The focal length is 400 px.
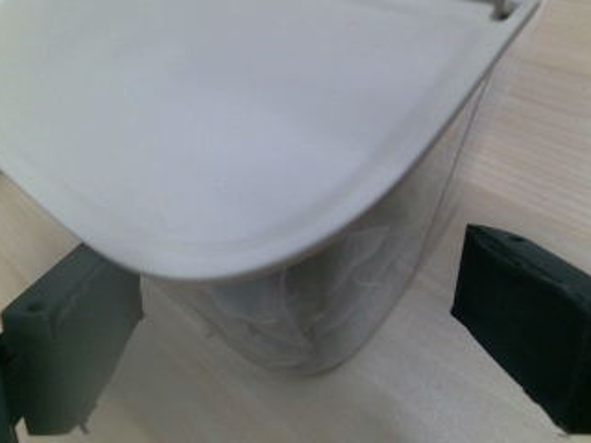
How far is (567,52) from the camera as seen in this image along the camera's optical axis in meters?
0.272

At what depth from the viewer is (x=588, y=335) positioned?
69mm

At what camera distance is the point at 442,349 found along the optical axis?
16.8cm

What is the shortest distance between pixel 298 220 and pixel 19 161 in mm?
74

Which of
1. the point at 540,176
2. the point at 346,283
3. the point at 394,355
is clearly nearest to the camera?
the point at 346,283

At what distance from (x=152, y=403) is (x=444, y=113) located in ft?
0.508

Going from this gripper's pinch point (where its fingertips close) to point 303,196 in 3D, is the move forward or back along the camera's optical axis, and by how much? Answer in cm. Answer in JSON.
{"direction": "back", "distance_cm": 3.6}

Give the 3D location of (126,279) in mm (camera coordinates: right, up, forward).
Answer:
(-36, -12, 82)

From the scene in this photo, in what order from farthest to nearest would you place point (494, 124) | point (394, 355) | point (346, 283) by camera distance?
point (494, 124), point (394, 355), point (346, 283)

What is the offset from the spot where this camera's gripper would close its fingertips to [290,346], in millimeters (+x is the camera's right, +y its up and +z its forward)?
(-1, -35, 22)

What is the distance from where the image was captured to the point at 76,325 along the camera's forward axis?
0.214 feet

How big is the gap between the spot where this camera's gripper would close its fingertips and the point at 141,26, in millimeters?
84

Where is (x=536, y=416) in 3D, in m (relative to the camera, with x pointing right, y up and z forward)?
(0.087, -0.071, 0.152)

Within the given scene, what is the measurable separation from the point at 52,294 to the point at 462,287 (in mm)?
87

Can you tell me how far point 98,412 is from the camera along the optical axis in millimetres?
162

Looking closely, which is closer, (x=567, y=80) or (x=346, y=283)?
(x=346, y=283)

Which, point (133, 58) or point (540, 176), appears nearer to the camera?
point (133, 58)

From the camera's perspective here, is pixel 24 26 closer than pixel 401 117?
No

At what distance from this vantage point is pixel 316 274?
0.333 ft

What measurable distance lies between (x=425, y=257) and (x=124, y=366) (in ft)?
0.479

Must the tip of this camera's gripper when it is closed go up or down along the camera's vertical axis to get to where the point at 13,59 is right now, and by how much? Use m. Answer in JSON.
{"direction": "up", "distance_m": 0.060}

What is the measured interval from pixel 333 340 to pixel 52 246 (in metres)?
0.168

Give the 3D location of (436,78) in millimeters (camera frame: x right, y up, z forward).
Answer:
(30, 31, 88)

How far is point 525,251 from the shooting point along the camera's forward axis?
0.280 ft

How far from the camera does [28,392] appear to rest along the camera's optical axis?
0.062 meters

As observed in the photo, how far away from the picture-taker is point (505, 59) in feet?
0.898

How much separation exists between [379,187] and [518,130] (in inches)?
7.90
